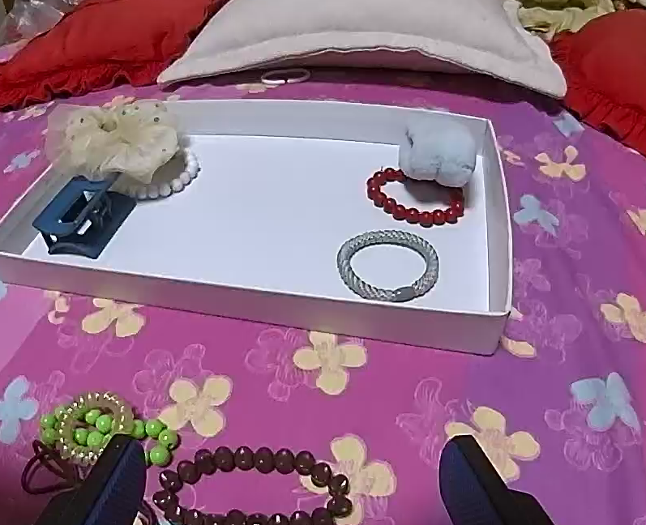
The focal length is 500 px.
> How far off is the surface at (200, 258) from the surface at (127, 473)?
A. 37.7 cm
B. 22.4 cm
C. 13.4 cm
B
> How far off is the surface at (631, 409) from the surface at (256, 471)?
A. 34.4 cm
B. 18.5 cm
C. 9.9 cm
B
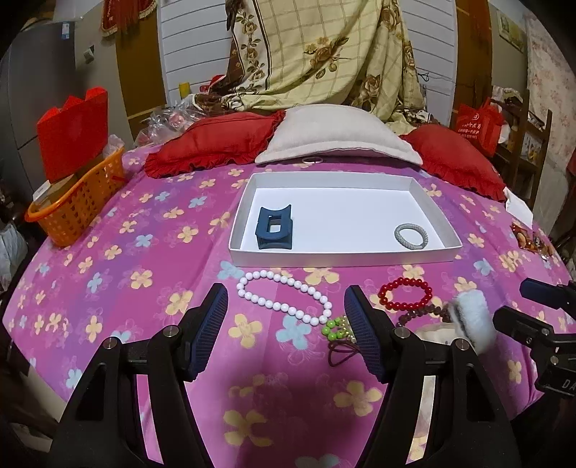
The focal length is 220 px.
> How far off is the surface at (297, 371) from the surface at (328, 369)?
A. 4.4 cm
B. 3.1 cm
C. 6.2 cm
B
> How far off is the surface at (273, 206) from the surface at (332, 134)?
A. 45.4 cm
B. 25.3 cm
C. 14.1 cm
B
